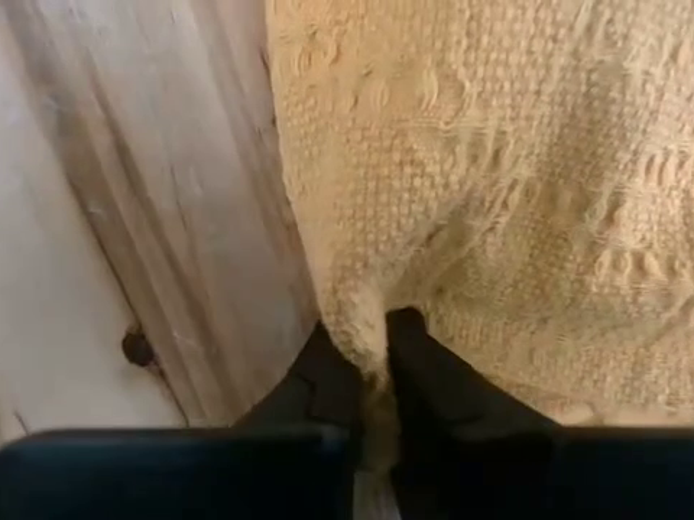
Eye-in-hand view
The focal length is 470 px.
the surface at (661, 280) observed depth = 10.4 cm
the surface at (415, 159) depth estimate = 8.6 cm
the surface at (127, 340) camera range = 9.1 cm
nearer item, the surface at (583, 376) vs the surface at (420, 405) = the surface at (420, 405)
the yellow knitted towel at pixel (538, 188) z-depth = 9.7 cm
